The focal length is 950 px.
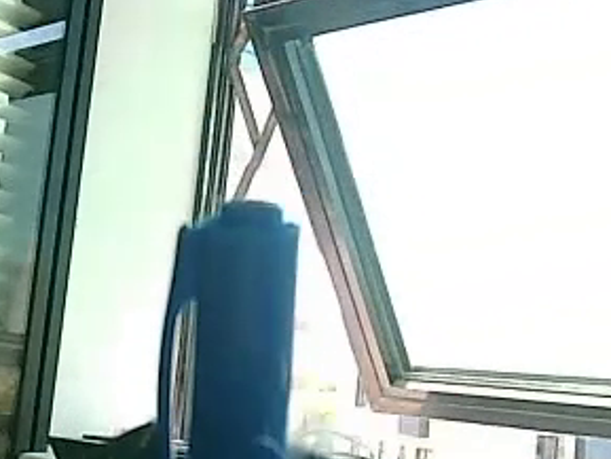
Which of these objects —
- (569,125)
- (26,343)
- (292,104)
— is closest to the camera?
(26,343)

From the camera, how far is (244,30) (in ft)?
3.217

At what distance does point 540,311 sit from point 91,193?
0.464m

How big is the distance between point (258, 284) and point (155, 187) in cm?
78.1

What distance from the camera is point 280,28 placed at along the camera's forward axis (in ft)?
3.192

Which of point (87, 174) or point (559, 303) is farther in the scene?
point (559, 303)

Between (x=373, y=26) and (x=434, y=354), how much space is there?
0.367 metres

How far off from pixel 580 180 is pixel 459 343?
9.41 inches

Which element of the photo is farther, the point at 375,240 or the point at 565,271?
the point at 375,240

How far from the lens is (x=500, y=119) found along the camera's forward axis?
36.70 inches

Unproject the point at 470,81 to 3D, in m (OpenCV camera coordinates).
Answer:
(0.159, -0.143, 0.937)

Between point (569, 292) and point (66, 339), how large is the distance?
1.597ft

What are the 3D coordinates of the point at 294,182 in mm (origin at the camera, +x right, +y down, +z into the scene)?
(-12, -51, 1045)

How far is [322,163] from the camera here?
1.044 meters

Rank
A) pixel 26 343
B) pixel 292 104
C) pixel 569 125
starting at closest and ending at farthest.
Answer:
pixel 26 343 → pixel 569 125 → pixel 292 104

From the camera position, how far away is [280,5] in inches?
38.14

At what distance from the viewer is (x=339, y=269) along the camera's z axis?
3.493ft

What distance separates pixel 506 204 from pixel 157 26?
0.380 metres

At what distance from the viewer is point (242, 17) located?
3.197 feet

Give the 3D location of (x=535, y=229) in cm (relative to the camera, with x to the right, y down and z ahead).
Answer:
(22.7, 0.0, 94.9)

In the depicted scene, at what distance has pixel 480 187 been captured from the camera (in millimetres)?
971

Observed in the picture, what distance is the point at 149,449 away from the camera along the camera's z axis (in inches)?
4.75
